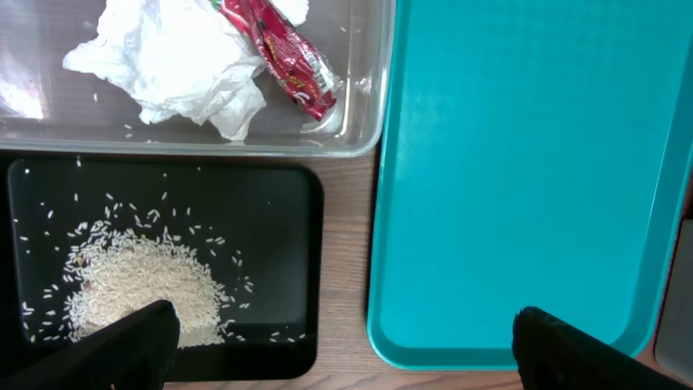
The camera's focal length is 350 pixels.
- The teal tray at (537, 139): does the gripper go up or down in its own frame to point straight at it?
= down
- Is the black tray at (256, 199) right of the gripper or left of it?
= left
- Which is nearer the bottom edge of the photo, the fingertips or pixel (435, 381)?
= pixel (435, 381)
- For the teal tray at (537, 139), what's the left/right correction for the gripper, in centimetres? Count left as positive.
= -17.9
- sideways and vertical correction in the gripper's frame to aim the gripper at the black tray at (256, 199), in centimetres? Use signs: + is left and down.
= 8.1, 6.8
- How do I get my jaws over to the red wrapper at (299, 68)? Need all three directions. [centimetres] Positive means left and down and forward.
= 3.6, -4.2, 21.1
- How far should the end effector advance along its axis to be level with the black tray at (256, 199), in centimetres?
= 20.7
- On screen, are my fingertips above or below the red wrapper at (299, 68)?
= below
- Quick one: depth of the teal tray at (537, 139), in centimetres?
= 32.9
